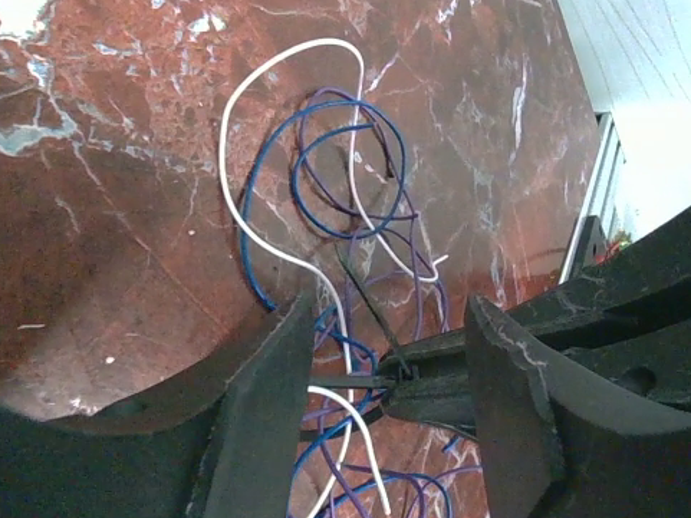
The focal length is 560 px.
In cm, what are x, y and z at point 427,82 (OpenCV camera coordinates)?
(4.9, -10.5, 32.8)

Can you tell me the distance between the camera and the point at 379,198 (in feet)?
0.914

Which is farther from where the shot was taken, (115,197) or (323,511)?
(323,511)

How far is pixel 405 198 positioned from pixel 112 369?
0.172 metres

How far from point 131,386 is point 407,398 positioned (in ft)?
0.274

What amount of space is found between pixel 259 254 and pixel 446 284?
13.7cm

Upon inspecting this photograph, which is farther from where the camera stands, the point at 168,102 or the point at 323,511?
the point at 323,511

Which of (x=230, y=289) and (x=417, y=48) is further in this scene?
(x=417, y=48)

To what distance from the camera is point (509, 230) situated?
0.395 m

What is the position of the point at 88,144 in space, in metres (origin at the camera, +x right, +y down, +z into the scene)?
(-0.076, -0.034, 0.171)

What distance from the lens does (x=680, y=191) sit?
0.682 m

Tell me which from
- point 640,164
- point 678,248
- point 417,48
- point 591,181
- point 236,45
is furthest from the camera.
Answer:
point 640,164

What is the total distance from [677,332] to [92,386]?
16.4 cm

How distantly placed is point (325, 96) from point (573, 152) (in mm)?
365

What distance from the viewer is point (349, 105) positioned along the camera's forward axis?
26.8 cm

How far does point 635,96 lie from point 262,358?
2.225 feet

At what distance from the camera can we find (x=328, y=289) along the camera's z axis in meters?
0.243

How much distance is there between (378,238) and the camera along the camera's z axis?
10.77 inches

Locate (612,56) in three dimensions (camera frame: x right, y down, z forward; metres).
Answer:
(0.310, -0.235, 0.617)

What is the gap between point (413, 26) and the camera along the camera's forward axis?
323mm

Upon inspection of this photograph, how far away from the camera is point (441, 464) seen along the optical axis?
0.970ft

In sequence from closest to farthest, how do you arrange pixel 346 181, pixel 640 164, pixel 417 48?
1. pixel 346 181
2. pixel 417 48
3. pixel 640 164

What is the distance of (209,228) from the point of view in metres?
0.200
